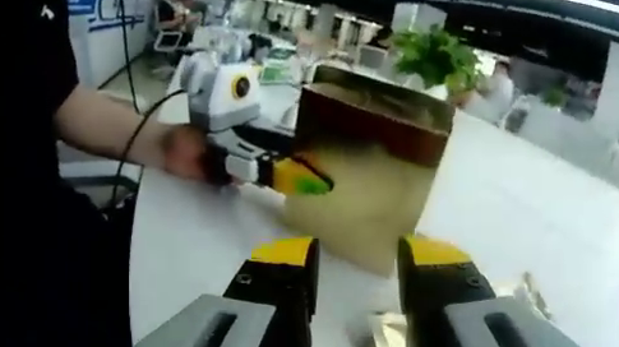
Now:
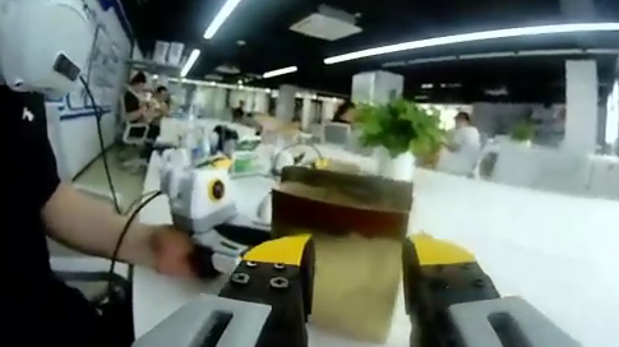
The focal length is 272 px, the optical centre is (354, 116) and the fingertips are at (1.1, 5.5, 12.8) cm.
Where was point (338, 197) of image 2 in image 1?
[373, 105]
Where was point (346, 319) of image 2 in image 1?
[355, 247]
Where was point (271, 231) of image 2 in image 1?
[294, 137]
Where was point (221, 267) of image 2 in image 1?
[234, 170]
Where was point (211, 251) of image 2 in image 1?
[225, 153]
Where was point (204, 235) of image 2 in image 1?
[221, 134]
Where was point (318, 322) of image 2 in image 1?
[327, 245]
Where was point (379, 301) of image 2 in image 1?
[393, 233]
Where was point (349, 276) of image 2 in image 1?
[365, 199]
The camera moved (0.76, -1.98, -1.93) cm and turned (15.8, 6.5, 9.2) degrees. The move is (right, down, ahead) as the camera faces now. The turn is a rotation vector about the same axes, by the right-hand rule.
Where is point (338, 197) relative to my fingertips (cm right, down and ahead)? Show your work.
In image 1: (373, 105)
Lens distortion: too large to triangulate
Estimated depth ≈ 22.4 cm
Right of the camera ≈ -1.3 cm
Down from the camera ≈ 6.9 cm
Offset = (right, down, depth) - fingertips = (-1.3, 6.9, 22.4) - (1.1, 5.5, 12.8) = (-2.4, 1.4, 9.6) cm
Would the fingertips close on that exact spot? no
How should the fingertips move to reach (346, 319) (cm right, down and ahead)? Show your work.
In image 1: (355, 247)
Lens distortion: too large to triangulate
Estimated depth ≈ 21.3 cm
Right of the camera ≈ -0.8 cm
Down from the camera ≈ 20.1 cm
Offset = (right, down, depth) - fingertips = (-0.8, 20.1, 21.3) - (1.1, 5.5, 12.8) = (-1.9, 14.6, 8.5) cm
Would the fingertips close on that exact spot? no
